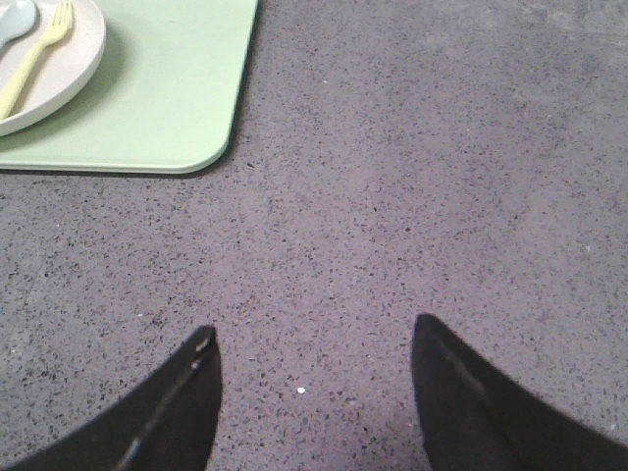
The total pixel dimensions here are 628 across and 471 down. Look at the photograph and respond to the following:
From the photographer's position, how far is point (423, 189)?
0.342 meters

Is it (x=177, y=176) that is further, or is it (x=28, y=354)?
(x=177, y=176)

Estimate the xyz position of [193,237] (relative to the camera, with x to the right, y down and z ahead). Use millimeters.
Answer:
(-78, 9, 320)

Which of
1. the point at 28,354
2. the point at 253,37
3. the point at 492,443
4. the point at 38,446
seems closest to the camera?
the point at 492,443

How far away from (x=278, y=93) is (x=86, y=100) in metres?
0.158

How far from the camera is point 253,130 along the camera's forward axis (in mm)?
381

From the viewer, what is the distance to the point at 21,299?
29.5 cm

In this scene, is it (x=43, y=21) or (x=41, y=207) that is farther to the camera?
(x=43, y=21)

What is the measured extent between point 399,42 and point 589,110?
17.0 cm

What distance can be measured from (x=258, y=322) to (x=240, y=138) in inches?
6.17

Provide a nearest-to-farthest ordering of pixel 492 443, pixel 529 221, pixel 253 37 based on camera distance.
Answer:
pixel 492 443 → pixel 529 221 → pixel 253 37

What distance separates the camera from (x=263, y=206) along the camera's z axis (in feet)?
1.100

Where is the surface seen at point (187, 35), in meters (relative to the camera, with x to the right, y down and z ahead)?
(-0.115, -0.176, 0.455)

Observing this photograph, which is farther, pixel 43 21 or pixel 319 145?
pixel 43 21

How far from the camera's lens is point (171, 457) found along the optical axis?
0.254 ft

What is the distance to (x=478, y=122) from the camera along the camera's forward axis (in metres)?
0.383

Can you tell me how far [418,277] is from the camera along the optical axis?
300 mm

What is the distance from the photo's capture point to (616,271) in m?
0.301

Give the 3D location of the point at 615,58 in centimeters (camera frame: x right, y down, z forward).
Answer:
(26.8, -14.6, 42.8)

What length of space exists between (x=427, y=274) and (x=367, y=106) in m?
0.161

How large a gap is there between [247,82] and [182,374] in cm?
36.2

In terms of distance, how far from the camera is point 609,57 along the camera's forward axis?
1.409 feet

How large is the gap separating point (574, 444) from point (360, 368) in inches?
8.22
